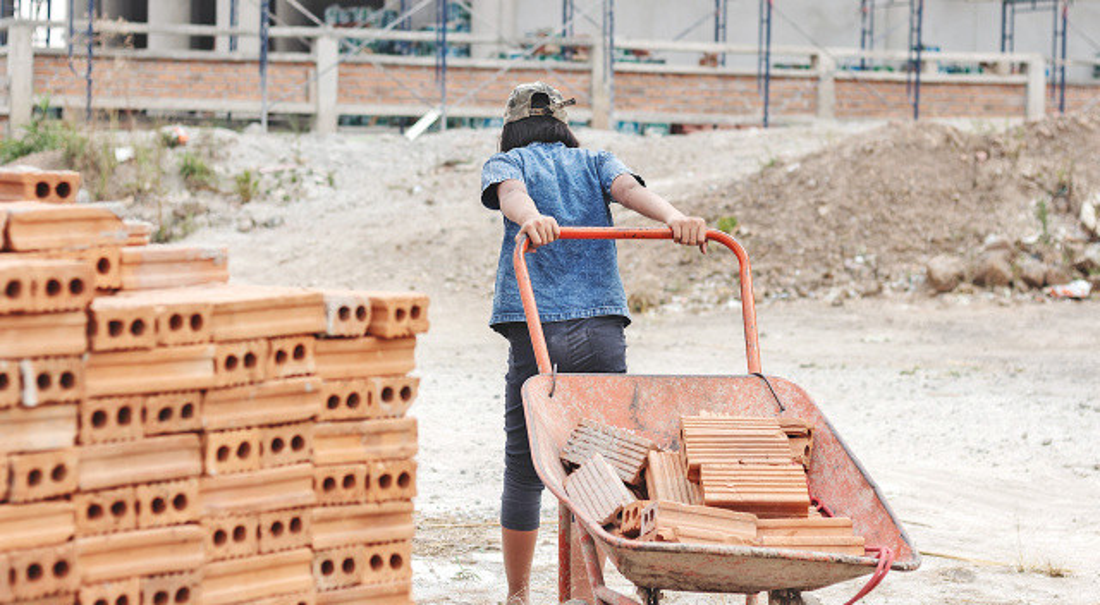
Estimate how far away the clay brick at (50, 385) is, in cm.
633.2
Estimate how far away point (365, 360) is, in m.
7.26
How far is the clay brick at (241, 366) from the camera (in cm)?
678.5
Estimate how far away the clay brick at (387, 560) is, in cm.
733.6
